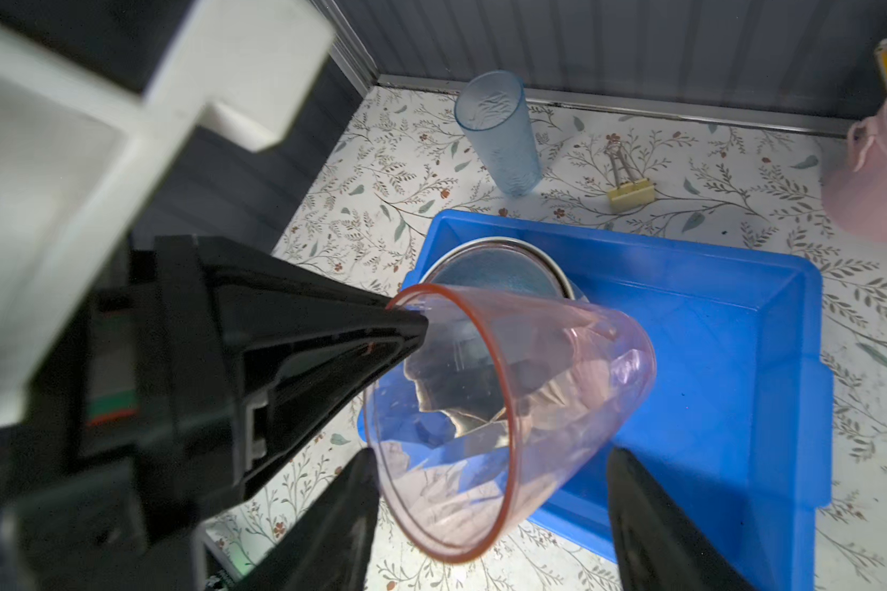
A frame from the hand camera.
Q1. Which way should the wrist camera pan, right or left, to bring the bright-blue plastic bin at pixel x=729, y=430 to the middle of the image?
A1. Right.

Q2. If I tell someone to run a cable straight from the camera to one object, which needs more cable, the blue tumbler at pixel x=490, y=112 or the translucent pink tumbler at pixel x=529, y=424?
A2. The blue tumbler.

Q3. Were both items moved onto the same ray from the camera without changing their distances, which would be the occluded one, the translucent pink tumbler at pixel x=529, y=424 or the blue tumbler at pixel x=490, y=112?
A3. The blue tumbler.

